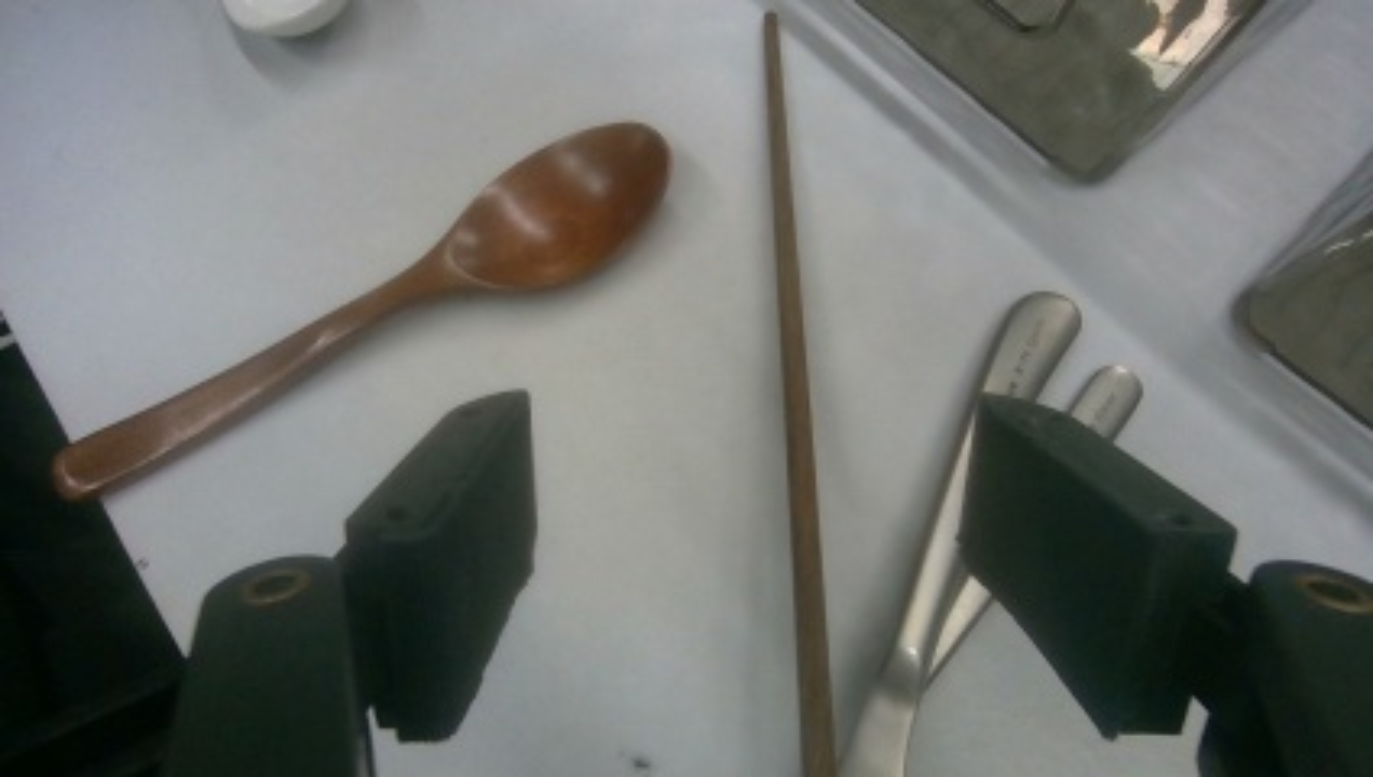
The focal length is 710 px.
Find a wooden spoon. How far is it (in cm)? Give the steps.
Location: (545, 225)
Edge pixels: (54, 467), (668, 160)
Apparent span = sqrt((668 - 54)^2 + (467 - 160)^2) = 686 px
Physical span: about 17.9 cm
Depth = focal length * physical span / apparent span = 710 * 17.9 / 686 = 18.5 cm
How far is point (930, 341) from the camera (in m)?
0.192
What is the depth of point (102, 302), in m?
0.205
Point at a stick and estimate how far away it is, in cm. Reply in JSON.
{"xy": [807, 571], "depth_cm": 17.2}
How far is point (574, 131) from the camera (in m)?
0.217
